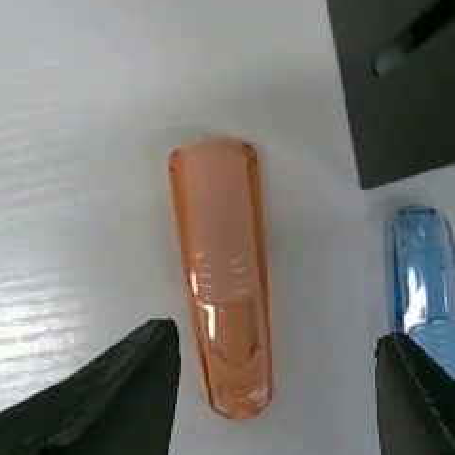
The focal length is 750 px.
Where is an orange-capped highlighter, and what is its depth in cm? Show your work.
Position in the image: (216, 174)
Edge pixels: (211, 140), (239, 416)
Size in pixels = sqrt((239 - 211)^2 + (416 - 140)^2) = 277 px
True size ≈ 8.5 cm
Depth = focal length * true size / size in pixels = 750 * 8.5 / 277 = 23.0 cm
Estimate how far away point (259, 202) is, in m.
0.234
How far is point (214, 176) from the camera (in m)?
0.226
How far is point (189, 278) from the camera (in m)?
0.229
